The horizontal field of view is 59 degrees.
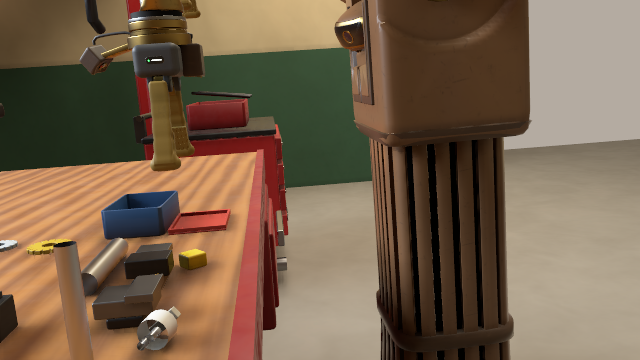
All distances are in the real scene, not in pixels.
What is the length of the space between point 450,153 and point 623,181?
4.517 meters

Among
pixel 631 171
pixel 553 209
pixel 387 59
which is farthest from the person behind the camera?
pixel 631 171

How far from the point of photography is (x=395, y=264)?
3.225 feet

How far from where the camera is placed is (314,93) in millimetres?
5377

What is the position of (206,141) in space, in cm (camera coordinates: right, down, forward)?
(-54.4, -18.4, 270.7)

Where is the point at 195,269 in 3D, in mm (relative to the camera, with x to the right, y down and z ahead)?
(-150, 108, 681)

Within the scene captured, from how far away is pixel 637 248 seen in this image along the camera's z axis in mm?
3102

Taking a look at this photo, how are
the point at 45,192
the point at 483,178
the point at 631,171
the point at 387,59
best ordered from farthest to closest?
the point at 631,171 > the point at 45,192 > the point at 483,178 > the point at 387,59

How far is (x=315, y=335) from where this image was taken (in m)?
2.316

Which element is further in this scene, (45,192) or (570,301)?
(570,301)

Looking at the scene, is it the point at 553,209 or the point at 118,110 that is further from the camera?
the point at 118,110

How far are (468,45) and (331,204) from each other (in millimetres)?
3843

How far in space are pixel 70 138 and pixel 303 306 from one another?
358.0 centimetres

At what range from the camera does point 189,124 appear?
2909 mm

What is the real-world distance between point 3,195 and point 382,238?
34.48 inches

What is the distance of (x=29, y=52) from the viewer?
16.792 ft

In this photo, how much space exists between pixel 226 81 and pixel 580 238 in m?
3.346

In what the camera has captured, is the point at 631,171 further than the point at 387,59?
Yes

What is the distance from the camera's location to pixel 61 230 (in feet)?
3.024

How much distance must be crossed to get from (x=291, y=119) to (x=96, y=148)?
1840mm

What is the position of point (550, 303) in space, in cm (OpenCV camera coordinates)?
(100.8, 54.0, 247.1)

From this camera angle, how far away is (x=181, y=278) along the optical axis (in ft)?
2.140

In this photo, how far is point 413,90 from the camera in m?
0.852
